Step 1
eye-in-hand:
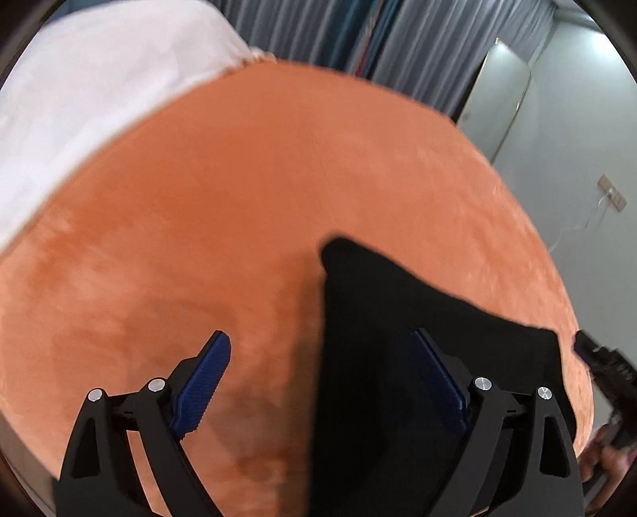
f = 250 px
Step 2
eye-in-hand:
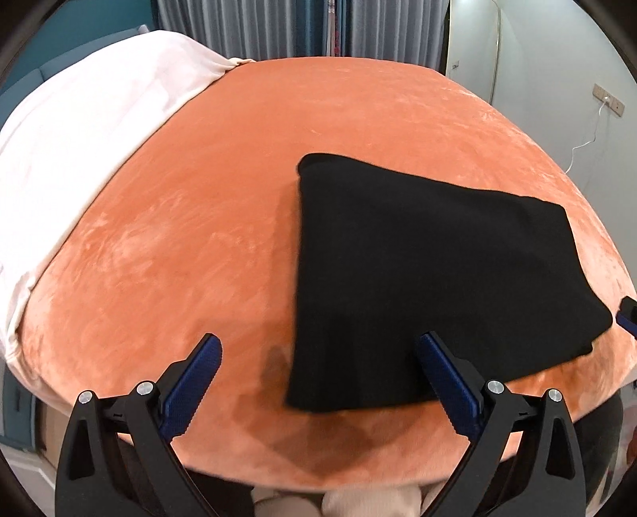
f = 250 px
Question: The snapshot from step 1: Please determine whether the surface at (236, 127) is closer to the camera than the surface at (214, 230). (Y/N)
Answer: N

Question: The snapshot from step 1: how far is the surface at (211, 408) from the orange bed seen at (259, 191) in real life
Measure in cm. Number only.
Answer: 25.9

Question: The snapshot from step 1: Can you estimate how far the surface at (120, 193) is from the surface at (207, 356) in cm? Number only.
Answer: 30.6

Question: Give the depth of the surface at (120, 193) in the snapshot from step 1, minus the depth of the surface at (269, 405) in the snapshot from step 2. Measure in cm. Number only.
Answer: 9.6

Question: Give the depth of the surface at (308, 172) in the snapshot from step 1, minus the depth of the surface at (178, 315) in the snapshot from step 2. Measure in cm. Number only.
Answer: 17.1

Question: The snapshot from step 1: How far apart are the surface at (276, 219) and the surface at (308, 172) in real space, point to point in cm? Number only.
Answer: 12.3

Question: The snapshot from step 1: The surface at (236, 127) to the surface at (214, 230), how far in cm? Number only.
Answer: 28.9

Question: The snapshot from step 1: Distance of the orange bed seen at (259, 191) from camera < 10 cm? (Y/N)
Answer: N

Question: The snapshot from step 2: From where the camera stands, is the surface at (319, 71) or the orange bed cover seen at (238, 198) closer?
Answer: orange bed cover seen at (238, 198)

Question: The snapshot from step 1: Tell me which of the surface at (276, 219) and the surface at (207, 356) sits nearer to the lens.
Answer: surface at (207, 356)

